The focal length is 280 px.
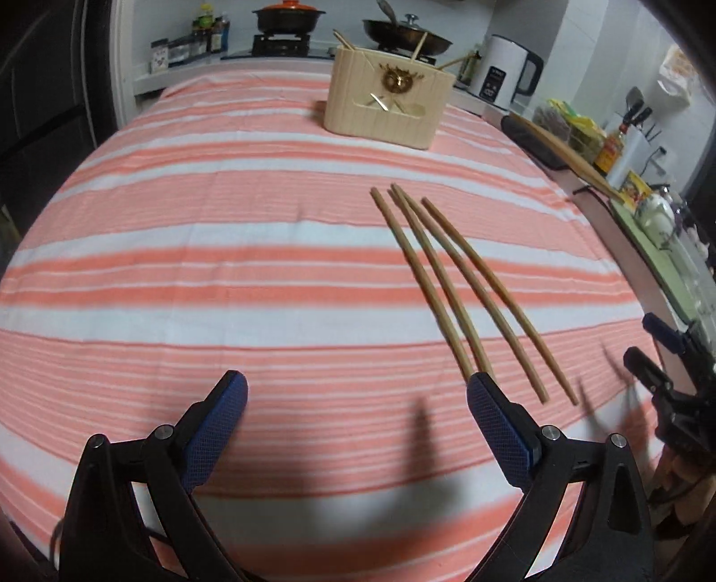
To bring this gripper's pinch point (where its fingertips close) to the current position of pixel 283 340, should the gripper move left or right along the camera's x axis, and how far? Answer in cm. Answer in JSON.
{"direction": "left", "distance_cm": 4.1}

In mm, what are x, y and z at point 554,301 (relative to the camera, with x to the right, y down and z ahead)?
(195, 5, 221)

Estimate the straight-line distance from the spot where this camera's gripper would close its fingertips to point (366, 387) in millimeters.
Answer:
21

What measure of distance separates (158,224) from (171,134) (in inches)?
8.79

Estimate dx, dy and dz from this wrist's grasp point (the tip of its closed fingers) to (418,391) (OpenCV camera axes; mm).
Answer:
(36, 19, 17)

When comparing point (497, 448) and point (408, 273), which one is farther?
point (408, 273)

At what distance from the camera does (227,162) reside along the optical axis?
0.247 metres

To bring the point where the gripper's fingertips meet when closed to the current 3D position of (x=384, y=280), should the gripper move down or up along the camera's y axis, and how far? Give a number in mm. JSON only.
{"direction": "up", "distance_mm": 46}

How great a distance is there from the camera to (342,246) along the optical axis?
0.203 m

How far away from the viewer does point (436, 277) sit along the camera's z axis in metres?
0.203

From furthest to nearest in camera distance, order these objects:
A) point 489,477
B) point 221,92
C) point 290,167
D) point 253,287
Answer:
point 221,92 → point 290,167 → point 253,287 → point 489,477

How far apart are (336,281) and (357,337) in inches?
1.67

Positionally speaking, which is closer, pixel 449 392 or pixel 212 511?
pixel 212 511

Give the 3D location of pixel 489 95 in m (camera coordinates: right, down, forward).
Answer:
(0.397, -0.593, 0.586)

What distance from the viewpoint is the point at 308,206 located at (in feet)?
0.735

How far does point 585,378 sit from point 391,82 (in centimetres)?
38.8

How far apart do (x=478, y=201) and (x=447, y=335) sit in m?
0.203

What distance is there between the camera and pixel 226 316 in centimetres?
15.2

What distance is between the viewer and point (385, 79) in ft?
0.869

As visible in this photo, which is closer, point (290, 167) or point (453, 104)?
point (290, 167)

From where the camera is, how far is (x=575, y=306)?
22.5 cm

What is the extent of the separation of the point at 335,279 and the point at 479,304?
0.109m

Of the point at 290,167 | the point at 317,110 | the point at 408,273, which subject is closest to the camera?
the point at 408,273

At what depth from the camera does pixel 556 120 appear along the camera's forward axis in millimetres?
590

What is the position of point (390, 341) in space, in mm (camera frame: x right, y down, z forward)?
(21, 27, 164)

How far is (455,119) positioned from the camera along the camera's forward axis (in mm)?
523

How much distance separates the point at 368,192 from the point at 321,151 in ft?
0.301
